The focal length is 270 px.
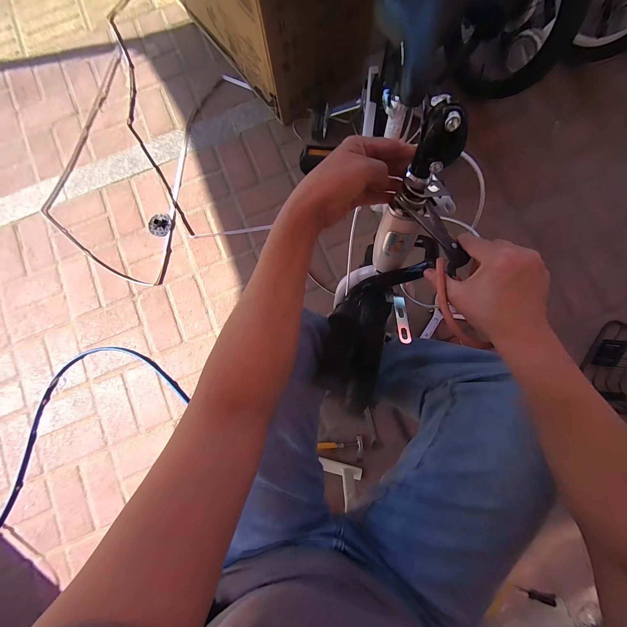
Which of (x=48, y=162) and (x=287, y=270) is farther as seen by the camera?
(x=48, y=162)

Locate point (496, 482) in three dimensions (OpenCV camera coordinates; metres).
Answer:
(0.206, 0.191, 0.301)

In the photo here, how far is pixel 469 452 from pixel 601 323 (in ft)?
2.547

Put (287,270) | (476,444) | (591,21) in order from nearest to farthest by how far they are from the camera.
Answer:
1. (287,270)
2. (476,444)
3. (591,21)

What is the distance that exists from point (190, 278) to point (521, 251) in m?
0.827

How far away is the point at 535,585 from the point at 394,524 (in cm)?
71.2

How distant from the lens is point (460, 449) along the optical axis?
33.0 centimetres

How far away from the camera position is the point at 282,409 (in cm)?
31.2

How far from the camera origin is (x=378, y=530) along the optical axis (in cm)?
36.8

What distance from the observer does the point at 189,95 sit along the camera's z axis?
2.869ft

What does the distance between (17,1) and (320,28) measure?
3.532 ft

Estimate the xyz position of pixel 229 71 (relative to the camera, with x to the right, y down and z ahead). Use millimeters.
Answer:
(-280, -802, 884)

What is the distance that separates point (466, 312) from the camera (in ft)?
0.902

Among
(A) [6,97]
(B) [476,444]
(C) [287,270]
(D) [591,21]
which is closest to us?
(C) [287,270]

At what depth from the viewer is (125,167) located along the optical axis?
0.863 meters

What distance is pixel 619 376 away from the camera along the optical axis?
0.664m

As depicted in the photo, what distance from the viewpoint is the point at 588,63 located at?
790 mm

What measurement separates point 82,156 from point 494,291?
3.945 ft

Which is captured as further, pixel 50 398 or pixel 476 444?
pixel 50 398

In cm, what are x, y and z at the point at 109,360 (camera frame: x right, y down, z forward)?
(-62.6, 14.3, 81.8)

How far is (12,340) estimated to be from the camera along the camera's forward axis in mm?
824

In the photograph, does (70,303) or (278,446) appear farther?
(70,303)

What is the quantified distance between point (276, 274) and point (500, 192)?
31.63 inches
